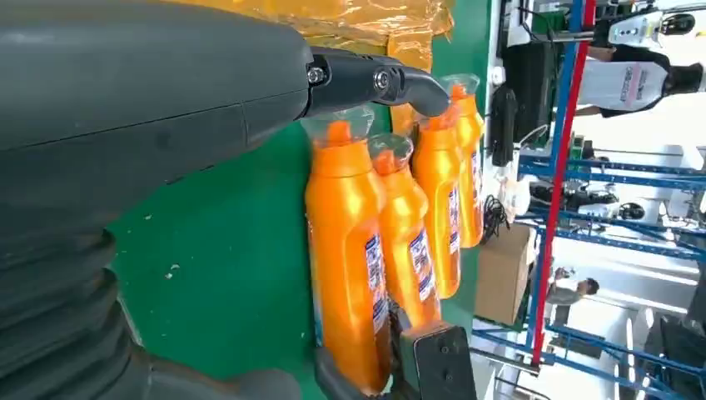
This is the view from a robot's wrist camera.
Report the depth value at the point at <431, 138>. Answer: 432 mm
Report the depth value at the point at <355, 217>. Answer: 300 mm
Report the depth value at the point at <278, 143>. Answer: 297 mm
